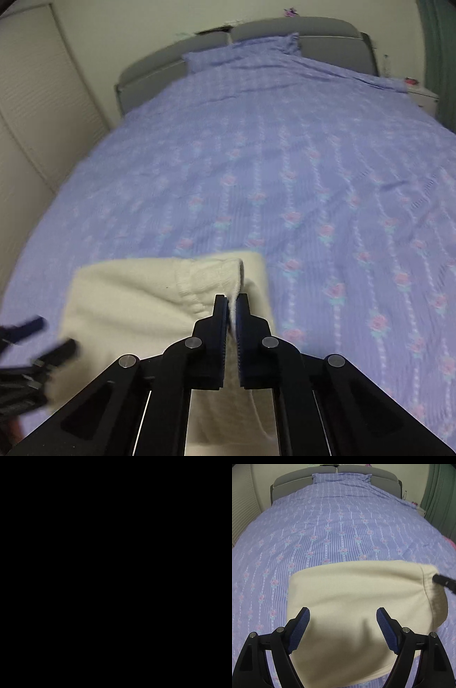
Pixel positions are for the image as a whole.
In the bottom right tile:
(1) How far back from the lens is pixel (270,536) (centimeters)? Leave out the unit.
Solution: 38.1
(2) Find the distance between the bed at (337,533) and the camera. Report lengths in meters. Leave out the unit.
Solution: 0.366
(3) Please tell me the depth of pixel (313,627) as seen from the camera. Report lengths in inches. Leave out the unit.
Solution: 6.1
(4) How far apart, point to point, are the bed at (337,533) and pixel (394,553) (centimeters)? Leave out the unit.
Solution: 21.3
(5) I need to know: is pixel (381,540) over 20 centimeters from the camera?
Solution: yes
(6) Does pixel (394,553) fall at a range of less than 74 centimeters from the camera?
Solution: yes
